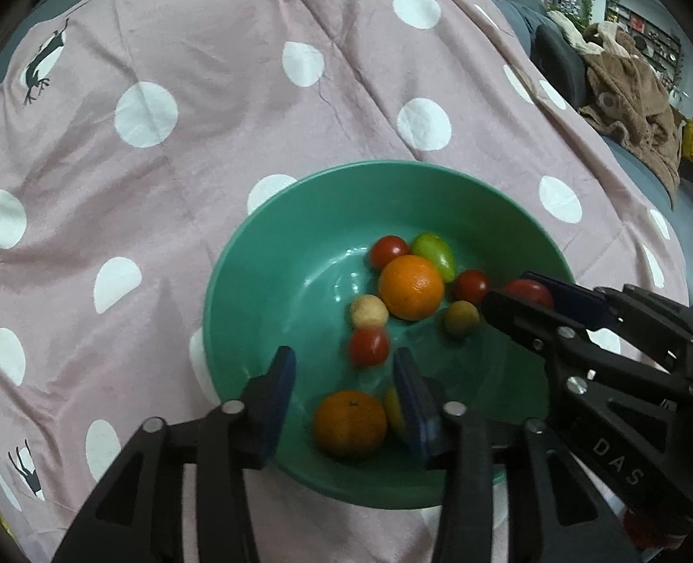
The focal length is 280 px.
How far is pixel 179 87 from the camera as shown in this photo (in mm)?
190

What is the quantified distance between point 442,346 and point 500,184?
0.213 metres

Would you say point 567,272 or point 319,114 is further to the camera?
point 319,114

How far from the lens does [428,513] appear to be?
122 millimetres

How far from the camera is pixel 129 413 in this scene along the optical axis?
17.1cm

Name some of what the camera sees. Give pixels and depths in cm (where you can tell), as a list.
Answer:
- brown garment (630, 91)
- small red tomato (369, 347): 16.3 cm
- green bowl (238, 278): 15.5 cm
- green fruit (434, 256): 19.7 cm

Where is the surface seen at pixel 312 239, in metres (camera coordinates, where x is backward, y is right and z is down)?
(-0.203, -0.025, -0.031)

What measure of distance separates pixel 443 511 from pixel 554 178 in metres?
0.378

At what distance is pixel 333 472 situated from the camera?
10.7cm

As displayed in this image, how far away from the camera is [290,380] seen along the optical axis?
105mm

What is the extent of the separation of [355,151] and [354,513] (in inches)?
13.40

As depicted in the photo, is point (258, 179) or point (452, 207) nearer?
point (452, 207)

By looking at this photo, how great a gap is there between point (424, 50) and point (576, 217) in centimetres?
28.2

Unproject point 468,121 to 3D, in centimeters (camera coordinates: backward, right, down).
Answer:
(-27.9, 15.0, -19.7)

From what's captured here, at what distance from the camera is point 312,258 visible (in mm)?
209

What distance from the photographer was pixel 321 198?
190 mm

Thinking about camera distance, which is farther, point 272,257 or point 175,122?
point 175,122

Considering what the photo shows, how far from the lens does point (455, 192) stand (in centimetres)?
18.5
